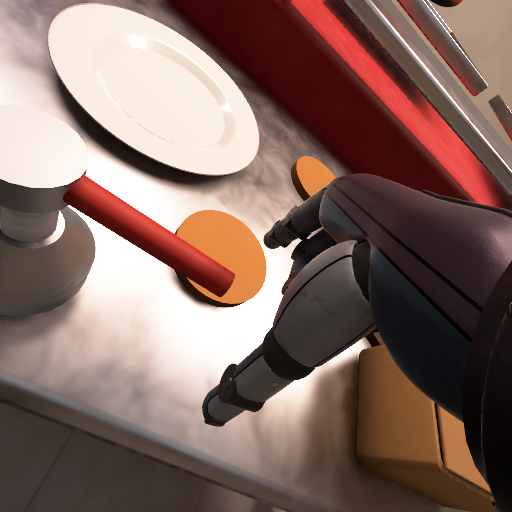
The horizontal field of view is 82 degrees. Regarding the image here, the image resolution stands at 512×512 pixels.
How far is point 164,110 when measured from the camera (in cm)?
36.2

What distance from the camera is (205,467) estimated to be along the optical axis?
22.8cm

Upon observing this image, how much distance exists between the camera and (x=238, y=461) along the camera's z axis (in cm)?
24.1

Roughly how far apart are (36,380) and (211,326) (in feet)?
0.44

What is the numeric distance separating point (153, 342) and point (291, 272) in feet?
0.51

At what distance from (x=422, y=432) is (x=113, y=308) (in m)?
0.29

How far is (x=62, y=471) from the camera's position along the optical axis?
31.21 inches

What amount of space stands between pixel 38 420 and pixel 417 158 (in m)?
1.17

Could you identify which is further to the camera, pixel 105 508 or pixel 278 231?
pixel 105 508

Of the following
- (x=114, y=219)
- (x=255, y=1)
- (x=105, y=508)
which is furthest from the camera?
(x=105, y=508)

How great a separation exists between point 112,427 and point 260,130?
1.433ft

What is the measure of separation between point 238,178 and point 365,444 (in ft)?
1.12

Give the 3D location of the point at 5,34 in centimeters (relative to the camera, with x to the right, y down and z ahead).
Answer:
(-24.3, -21.5, 28.6)

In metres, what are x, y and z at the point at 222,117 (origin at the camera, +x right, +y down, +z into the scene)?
(-0.048, -0.199, 0.424)

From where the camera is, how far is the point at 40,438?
0.80 meters

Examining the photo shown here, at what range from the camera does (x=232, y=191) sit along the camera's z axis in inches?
14.86

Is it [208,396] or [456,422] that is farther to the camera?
[456,422]

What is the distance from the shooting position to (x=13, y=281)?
172 mm

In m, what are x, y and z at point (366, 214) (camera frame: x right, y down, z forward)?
(0.031, -0.012, 0.082)

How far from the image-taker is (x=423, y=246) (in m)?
0.06

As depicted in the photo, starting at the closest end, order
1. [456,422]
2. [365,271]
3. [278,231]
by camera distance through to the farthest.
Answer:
[365,271], [278,231], [456,422]

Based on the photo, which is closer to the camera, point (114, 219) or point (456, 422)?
point (114, 219)

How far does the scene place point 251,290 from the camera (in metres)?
0.31
